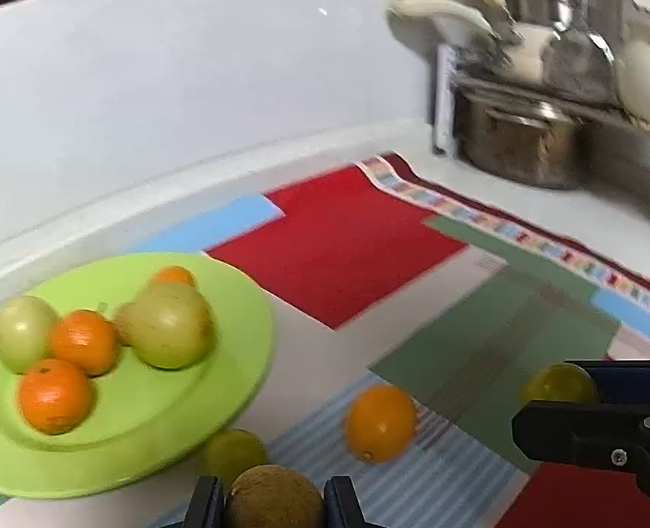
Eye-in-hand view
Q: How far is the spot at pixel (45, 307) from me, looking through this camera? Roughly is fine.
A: 247 millimeters or so.
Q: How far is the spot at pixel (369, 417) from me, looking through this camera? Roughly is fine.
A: 191 millimeters or so.
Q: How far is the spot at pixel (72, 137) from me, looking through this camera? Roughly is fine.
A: 314 millimeters or so.
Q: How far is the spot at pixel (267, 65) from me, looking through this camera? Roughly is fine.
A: 428 millimeters or so.
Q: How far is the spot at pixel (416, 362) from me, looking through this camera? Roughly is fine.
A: 260 millimeters or so.
